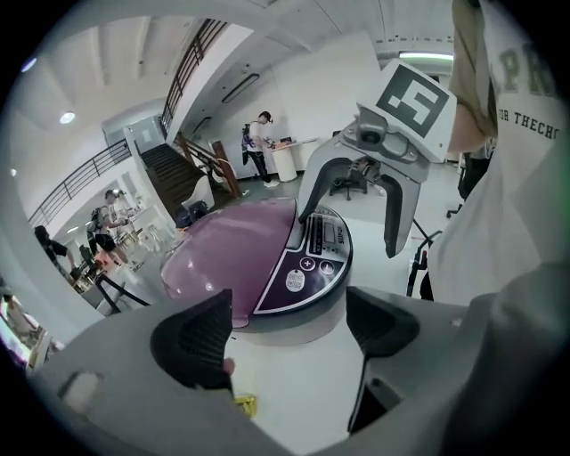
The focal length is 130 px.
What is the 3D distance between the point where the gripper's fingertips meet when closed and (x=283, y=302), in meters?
0.019

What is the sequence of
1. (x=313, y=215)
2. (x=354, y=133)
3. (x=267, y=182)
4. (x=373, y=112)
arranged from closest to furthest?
(x=373, y=112) < (x=354, y=133) < (x=313, y=215) < (x=267, y=182)

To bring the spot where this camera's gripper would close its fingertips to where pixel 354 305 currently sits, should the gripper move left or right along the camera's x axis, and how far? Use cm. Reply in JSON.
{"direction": "right", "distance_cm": 3.1}

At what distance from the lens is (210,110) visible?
8.929ft

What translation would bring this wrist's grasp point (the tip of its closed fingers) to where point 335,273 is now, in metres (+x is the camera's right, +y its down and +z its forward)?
(0.040, -0.004, 0.014)

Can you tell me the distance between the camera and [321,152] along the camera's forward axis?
0.453ft

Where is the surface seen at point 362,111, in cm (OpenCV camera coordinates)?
(6.7, -10.0, 8.9)

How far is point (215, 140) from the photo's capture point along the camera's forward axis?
3584 millimetres

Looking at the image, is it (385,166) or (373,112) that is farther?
(385,166)

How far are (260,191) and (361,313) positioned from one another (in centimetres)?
303.6

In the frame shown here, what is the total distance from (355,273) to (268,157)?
344.7 centimetres

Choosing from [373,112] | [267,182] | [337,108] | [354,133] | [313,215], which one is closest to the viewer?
[373,112]

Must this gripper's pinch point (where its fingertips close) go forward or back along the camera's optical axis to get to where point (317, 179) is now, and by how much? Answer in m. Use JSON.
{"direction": "forward", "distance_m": 0.035}

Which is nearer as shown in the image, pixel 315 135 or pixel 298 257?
pixel 298 257

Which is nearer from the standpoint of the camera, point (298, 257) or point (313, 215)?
point (298, 257)

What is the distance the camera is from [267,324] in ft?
0.348

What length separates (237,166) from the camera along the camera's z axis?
3881mm

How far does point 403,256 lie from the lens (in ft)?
1.006

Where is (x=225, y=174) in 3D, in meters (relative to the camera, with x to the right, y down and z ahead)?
(-1.319, -1.075, 2.647)

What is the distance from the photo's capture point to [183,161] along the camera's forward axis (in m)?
3.221

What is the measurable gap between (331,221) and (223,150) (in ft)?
9.933

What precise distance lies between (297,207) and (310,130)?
284.4cm

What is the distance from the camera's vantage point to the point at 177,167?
118.51 inches

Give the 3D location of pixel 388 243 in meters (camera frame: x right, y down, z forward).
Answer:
(0.118, 0.023, 0.133)

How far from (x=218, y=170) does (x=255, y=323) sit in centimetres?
334.1

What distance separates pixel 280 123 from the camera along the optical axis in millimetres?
2554

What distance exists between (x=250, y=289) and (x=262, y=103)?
11.788 ft
